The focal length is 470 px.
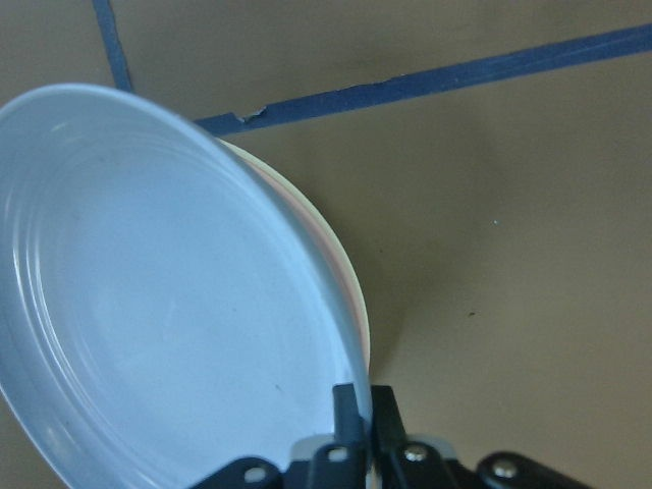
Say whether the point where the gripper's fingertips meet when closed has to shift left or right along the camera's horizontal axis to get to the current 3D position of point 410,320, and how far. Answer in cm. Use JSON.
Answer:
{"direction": "right", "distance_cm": 2.9}

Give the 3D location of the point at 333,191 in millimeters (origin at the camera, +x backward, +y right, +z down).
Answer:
(-227, 3, -26)

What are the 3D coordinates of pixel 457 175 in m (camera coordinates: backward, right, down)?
(-0.211, 0.058, -0.031)

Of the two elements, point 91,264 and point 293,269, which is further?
point 91,264

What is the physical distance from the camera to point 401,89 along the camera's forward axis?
206 millimetres

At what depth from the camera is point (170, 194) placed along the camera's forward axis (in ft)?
0.593

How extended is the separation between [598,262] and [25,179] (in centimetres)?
24.4

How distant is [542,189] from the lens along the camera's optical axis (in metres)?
0.205

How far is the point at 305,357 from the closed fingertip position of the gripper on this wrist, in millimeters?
30

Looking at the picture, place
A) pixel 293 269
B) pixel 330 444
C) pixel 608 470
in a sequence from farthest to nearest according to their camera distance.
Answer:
1. pixel 608 470
2. pixel 293 269
3. pixel 330 444

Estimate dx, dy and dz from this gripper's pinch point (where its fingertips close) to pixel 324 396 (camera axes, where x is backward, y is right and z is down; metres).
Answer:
(-0.016, -0.013, -0.001)

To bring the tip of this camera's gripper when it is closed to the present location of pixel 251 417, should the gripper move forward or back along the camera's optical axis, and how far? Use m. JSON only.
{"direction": "forward", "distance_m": 0.039}

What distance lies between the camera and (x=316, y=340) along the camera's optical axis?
170 millimetres

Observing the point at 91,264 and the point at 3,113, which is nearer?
the point at 3,113

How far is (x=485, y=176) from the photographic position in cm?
20.9

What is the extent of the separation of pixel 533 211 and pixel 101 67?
8.59 inches

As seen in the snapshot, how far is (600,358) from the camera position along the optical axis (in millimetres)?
220

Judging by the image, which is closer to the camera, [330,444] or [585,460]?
[330,444]

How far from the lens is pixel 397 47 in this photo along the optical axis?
202 mm

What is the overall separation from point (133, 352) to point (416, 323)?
134 mm

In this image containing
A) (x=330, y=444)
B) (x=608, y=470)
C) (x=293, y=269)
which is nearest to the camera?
(x=330, y=444)

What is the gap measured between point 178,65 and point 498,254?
0.175 meters

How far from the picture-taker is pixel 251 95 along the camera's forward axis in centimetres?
22.3

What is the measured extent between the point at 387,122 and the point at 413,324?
99 millimetres

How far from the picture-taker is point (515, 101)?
19.7 centimetres

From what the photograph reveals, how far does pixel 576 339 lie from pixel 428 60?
0.472 ft

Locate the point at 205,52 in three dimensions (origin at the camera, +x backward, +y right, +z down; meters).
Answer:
(-0.222, -0.058, -0.090)
